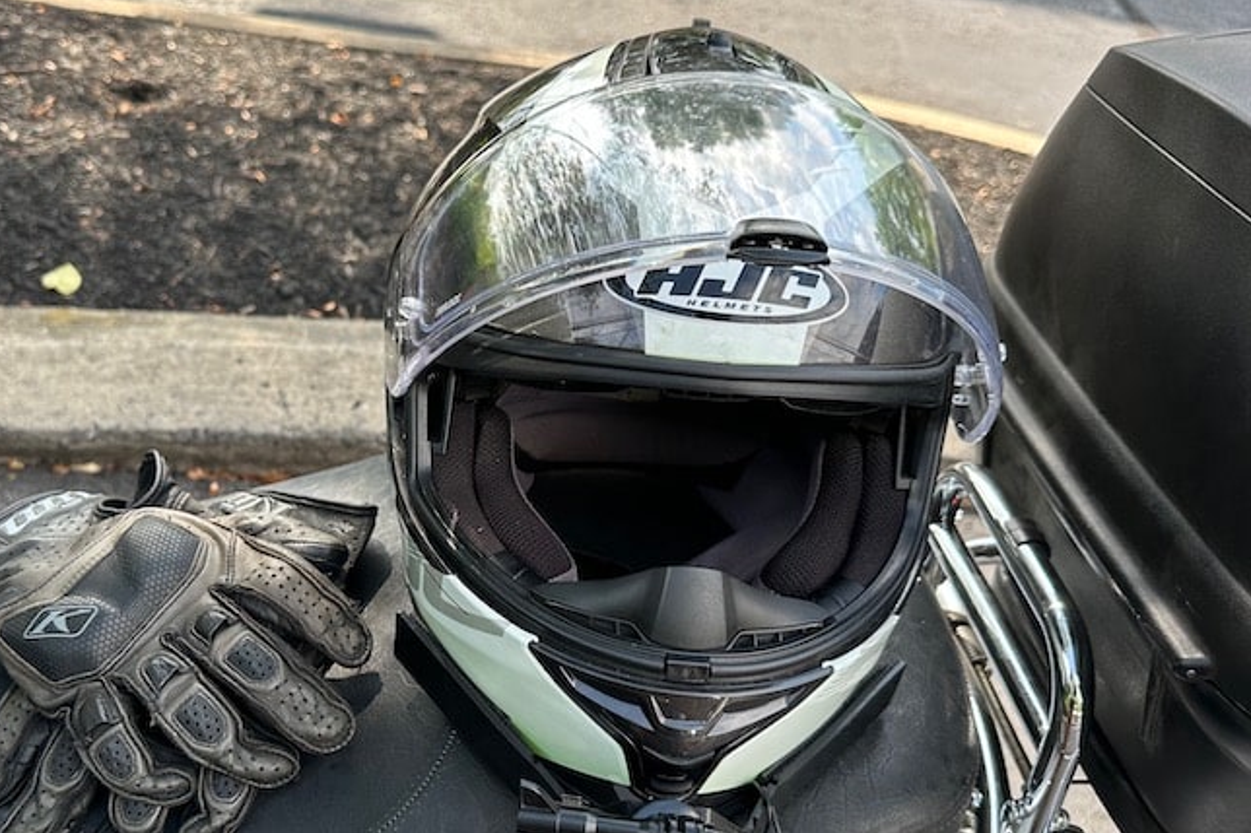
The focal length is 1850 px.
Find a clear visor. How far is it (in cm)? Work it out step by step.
Pixel: (675, 226)
Edges: (412, 226), (978, 261)
Apparent size = √((978 − 412)² + (261 − 226)²) = 567 px
True size ≈ 24.0 cm
Depth = focal length × true size ÷ apparent size = 1850 × 24.0 ÷ 567 = 78.3 cm
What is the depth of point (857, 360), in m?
0.778
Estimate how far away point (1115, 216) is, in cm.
83.6
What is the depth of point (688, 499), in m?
0.896
